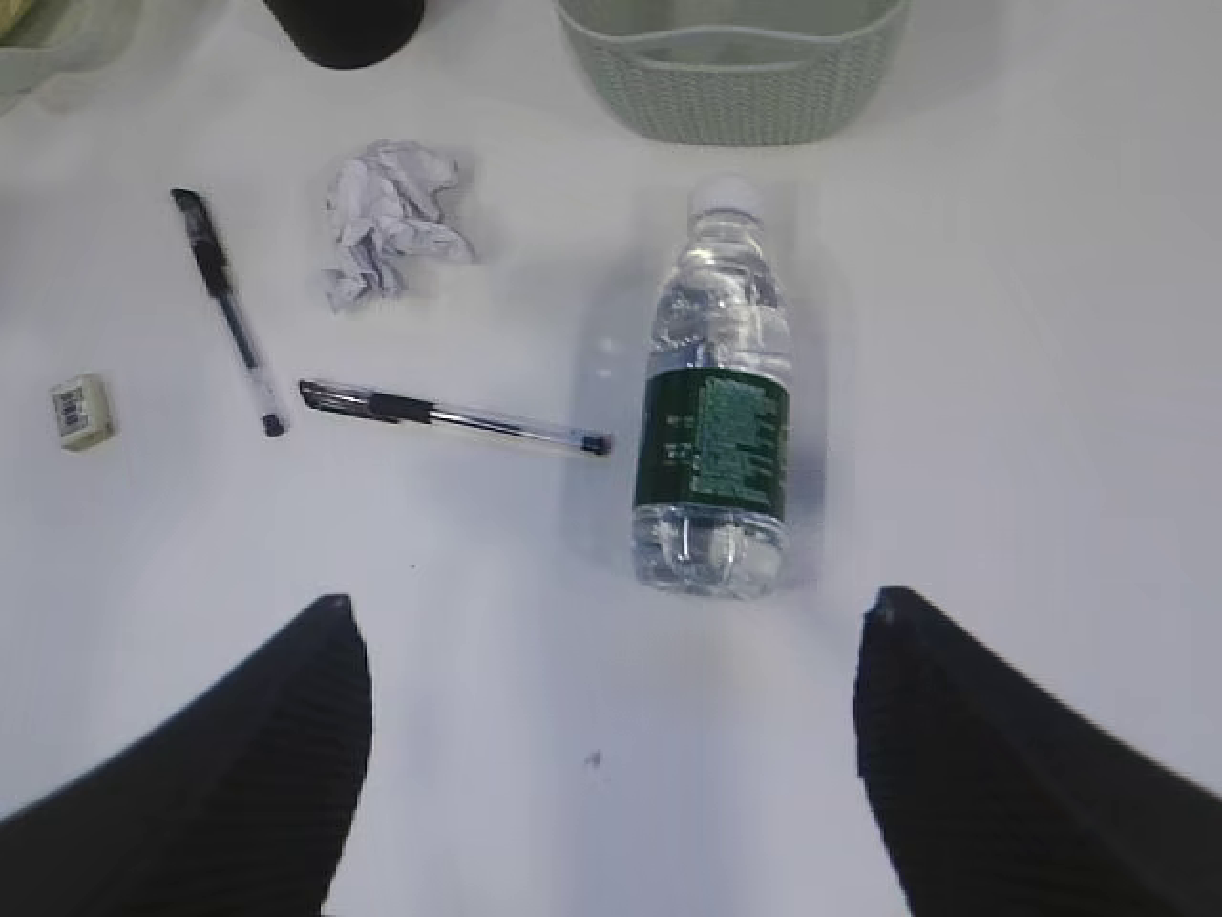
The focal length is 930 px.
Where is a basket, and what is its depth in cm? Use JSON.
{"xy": [694, 71], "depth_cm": 38.5}
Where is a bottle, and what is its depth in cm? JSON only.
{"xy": [711, 535], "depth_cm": 35.0}
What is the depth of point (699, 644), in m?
0.394
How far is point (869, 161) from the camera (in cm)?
44.4
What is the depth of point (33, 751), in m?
0.431
